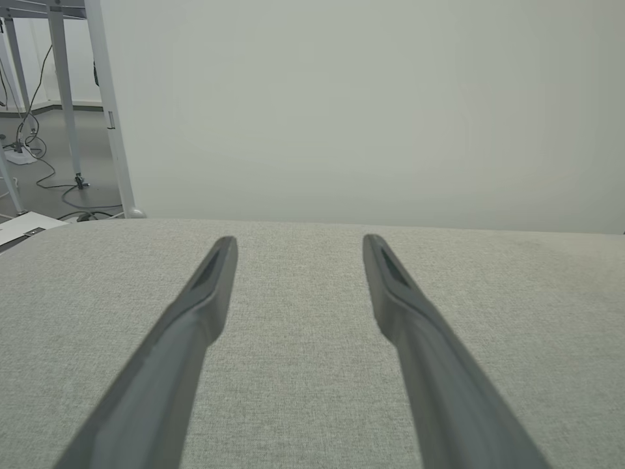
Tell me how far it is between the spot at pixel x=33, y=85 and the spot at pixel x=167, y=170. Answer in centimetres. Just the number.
246.6
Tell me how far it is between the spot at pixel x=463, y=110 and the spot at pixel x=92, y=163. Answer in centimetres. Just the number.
169.2
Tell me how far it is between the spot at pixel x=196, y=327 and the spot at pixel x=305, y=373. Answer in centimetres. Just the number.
17.7
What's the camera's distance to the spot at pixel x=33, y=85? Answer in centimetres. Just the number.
202.4
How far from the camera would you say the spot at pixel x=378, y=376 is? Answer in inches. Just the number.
9.3
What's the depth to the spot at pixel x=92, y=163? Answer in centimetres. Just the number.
152.0
